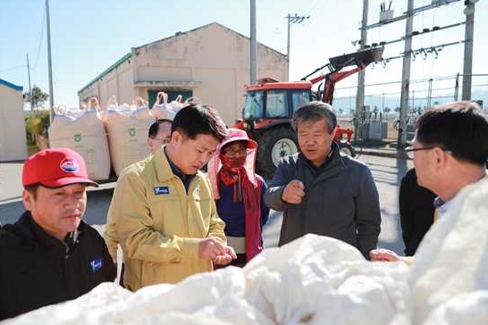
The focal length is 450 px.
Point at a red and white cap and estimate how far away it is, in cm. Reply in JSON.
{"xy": [55, 169], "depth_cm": 126.6}
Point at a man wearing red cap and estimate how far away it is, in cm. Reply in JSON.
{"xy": [41, 245], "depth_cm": 125.0}
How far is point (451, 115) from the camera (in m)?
1.185
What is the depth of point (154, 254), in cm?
140.2
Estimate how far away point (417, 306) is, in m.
0.830
